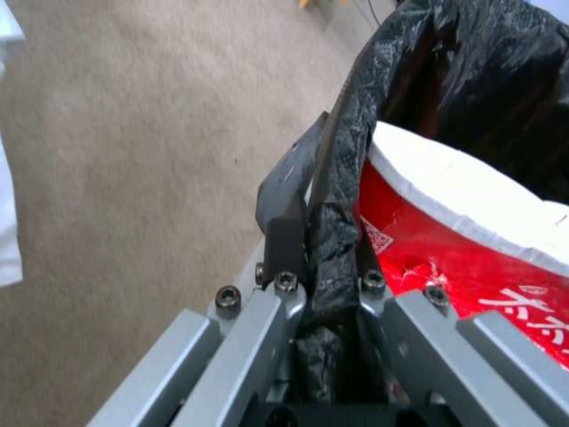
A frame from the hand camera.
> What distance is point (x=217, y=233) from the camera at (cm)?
Around 58.5 cm
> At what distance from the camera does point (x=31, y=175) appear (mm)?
Around 420 mm
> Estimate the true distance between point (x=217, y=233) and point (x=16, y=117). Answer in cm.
Around 34.2 cm
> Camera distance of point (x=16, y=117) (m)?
Around 0.436 m
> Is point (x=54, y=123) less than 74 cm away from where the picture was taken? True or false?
True
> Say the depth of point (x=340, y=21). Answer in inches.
Around 63.2 in
